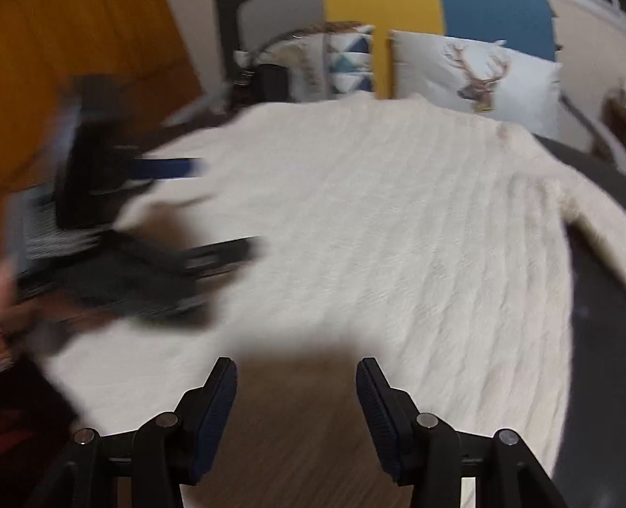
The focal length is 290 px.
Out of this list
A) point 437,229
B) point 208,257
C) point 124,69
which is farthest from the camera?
point 124,69

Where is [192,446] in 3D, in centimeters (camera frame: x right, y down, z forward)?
(-3.1, 5.0, 6.0)

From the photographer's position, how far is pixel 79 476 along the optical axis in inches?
1.45

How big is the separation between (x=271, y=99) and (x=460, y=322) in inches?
32.75

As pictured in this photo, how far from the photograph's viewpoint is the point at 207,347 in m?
0.173

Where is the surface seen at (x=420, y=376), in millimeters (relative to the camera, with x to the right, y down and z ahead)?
(58, 63, 139)

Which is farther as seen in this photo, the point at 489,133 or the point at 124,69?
the point at 124,69

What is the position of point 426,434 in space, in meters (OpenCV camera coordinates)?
(0.031, 0.047, 0.063)

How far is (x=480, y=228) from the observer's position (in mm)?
209

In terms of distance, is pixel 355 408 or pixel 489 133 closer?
pixel 355 408

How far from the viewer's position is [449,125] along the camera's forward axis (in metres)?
0.333

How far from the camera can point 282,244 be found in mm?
231

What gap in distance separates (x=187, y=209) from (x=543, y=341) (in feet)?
1.113

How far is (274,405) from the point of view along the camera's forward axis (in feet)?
0.463

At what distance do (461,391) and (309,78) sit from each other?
93.8 cm

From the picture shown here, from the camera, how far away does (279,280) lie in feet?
0.668

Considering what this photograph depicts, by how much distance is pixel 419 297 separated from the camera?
17.5 centimetres

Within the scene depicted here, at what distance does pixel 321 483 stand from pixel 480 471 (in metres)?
0.087

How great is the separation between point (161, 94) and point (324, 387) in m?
1.604

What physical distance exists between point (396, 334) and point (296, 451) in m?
0.085

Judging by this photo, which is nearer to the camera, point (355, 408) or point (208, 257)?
point (355, 408)

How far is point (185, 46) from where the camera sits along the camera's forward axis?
122.7cm

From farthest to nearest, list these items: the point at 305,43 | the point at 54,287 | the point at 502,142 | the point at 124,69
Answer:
the point at 124,69, the point at 305,43, the point at 502,142, the point at 54,287
